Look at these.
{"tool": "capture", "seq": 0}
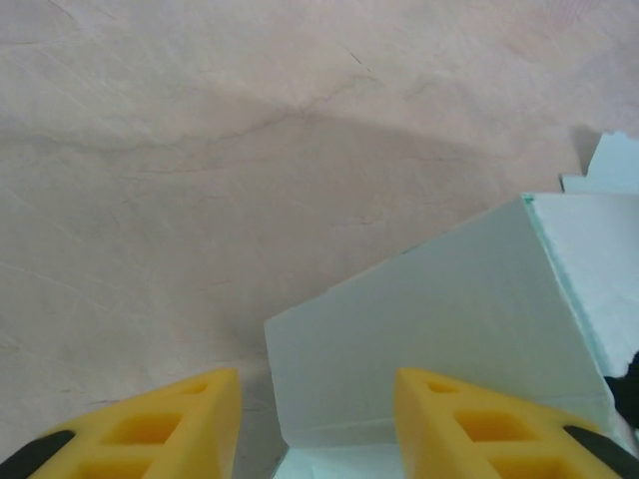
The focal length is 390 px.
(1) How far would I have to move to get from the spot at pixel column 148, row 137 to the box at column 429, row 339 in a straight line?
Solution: 15.5cm
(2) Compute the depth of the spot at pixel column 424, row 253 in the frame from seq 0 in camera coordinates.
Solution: 9.8cm
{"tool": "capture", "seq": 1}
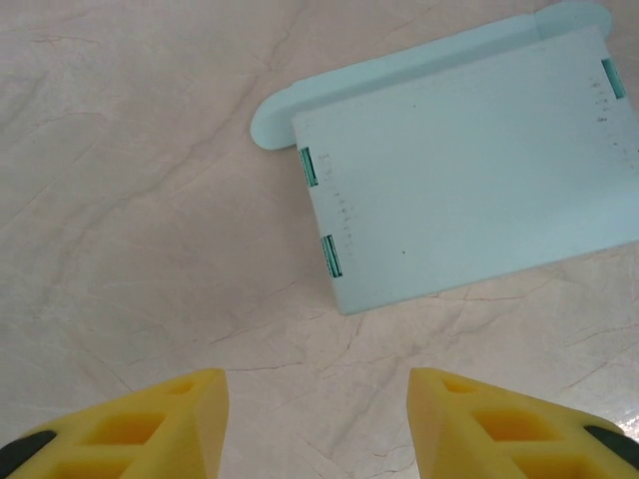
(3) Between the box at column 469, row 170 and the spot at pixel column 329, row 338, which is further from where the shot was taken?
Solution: the spot at pixel column 329, row 338
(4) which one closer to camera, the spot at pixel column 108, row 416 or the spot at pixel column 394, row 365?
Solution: the spot at pixel column 108, row 416
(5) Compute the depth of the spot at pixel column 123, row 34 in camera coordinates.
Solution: 26.9cm
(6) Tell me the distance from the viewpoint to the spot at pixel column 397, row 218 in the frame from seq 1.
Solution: 18.1cm
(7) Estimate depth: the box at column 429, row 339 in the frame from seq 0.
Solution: 9.5cm
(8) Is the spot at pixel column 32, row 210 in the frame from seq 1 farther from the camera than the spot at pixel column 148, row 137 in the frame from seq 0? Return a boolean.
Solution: true
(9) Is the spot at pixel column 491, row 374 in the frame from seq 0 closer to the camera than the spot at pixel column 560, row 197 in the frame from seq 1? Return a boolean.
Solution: true
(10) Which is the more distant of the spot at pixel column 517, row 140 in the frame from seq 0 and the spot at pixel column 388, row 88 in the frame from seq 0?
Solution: the spot at pixel column 517, row 140 in the frame from seq 0
